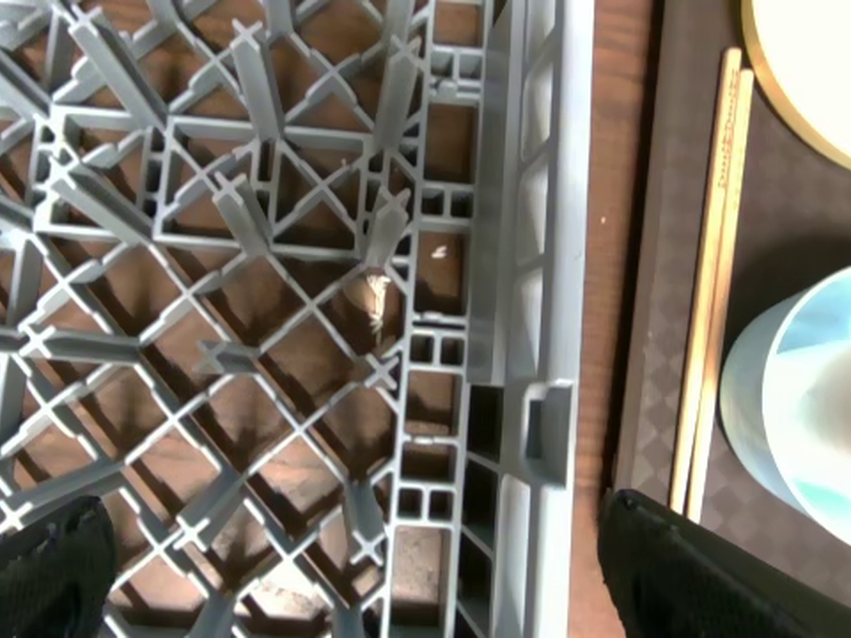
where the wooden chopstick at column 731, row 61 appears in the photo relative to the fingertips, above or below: Above.
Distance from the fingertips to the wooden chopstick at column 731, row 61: 311 millimetres.
